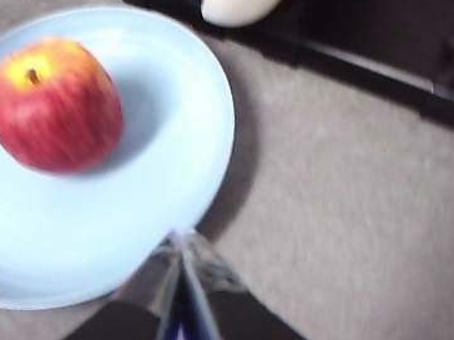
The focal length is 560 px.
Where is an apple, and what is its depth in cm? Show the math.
Position in the image: (51, 107)
Endpoints: (17, 51), (89, 166)
Apparent span = √((89 − 17)² + (166 − 51)²) = 136 px
True span ≈ 7.3 cm
Distance from the camera = focal length × true span ÷ apparent span = 560 × 7.3 ÷ 136 = 30.1 cm
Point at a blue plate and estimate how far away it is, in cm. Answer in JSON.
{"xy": [15, 236], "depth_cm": 31.6}
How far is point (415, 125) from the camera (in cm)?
30.8
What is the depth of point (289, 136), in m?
0.32
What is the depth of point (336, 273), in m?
0.28
